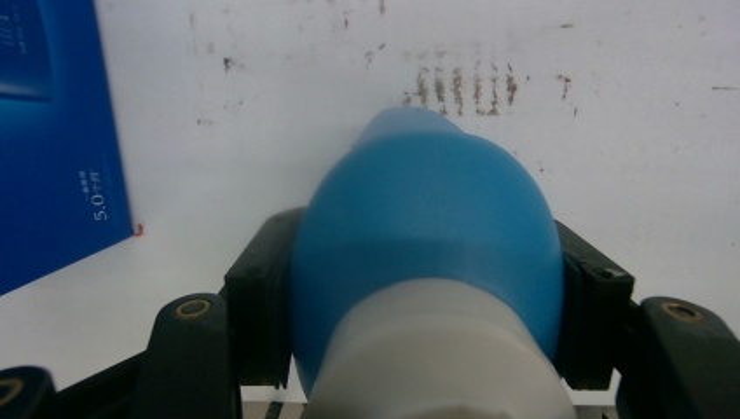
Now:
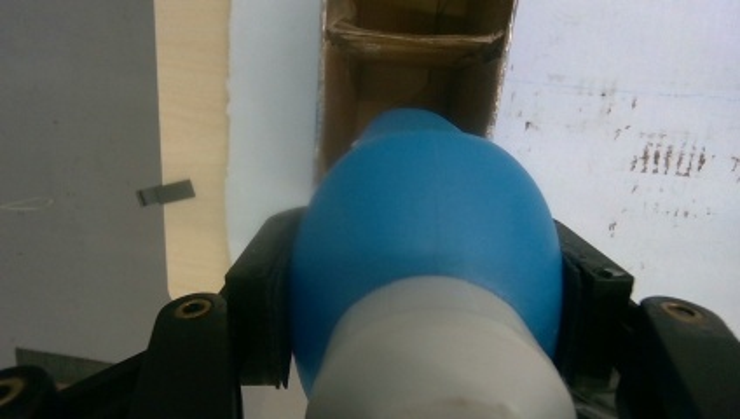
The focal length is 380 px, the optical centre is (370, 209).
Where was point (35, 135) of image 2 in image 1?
out of view
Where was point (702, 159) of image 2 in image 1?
[511, 85]
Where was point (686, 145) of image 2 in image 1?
[482, 65]
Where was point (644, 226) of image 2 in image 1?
hidden
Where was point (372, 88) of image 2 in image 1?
out of view
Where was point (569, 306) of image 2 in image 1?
on the gripper
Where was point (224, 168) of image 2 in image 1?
out of view
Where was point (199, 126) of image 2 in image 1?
out of view
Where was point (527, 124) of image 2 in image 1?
[227, 63]
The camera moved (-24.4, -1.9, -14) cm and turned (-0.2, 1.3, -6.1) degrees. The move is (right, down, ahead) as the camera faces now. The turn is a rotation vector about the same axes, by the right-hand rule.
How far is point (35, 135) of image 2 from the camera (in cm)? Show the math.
Same point in image 1: out of view, so can't triangulate
Depth: about 106.1 cm
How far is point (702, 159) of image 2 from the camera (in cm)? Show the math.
Same point in image 1: (511, 85)
Lens distortion: small
With the camera's turn undone = (511, 85) rotated by (0.2, -1.3, 6.1) degrees = (514, 100)
Shift in x = 514 - 702 = -188 px
Pixels from centre = 514 - 370 = 144 px
Depth = (focal length * move right - pixels from centre * move ahead) / shift = (380 * (-24.4) - 144 * (-14)) / (-188) = (-9272 - (-2016)) / (-188) = -7256 / (-188) = 38.6 cm
